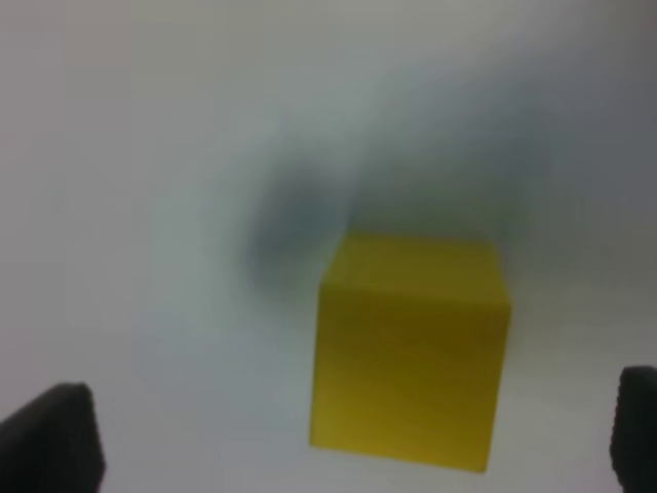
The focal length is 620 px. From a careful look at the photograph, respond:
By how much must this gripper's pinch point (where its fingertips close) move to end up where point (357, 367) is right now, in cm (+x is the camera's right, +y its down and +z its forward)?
(0.3, -0.5, 0.9)

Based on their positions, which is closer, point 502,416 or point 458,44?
point 458,44

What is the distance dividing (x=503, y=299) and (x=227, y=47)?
3.56 inches

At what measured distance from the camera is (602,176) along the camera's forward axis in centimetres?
15.2

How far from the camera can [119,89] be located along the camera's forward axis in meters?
0.16

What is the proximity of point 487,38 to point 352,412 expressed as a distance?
91mm

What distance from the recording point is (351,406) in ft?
0.43

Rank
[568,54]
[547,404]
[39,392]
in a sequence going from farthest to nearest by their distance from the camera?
[39,392]
[547,404]
[568,54]

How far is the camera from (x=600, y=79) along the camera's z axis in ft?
0.48

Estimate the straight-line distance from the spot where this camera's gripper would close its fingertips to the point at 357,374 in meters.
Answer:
0.01

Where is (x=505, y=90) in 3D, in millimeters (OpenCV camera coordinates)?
(42, -37, 150)

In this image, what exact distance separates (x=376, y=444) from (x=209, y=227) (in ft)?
0.24

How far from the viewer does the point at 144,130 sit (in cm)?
16.4

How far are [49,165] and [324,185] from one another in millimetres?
75

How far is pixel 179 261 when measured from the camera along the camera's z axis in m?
0.17

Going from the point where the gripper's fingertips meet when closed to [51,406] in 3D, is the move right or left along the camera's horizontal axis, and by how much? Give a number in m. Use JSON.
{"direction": "left", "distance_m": 0.049}

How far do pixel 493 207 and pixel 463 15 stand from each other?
4.6 cm

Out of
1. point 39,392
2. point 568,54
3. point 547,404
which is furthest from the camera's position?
point 39,392

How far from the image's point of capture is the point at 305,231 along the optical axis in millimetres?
165

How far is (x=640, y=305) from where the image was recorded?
158 mm

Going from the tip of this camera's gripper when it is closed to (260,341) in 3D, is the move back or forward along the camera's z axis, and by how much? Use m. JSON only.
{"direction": "forward", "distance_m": 0.055}

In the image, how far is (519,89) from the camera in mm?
150

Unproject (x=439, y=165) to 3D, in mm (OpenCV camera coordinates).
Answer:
(27, -20, 156)

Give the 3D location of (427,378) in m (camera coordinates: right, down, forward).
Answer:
(0.020, 0.027, 0.128)

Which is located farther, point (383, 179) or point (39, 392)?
point (39, 392)

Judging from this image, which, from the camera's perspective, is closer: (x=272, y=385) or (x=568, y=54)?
(x=568, y=54)

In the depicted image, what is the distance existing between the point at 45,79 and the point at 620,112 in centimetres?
14.3
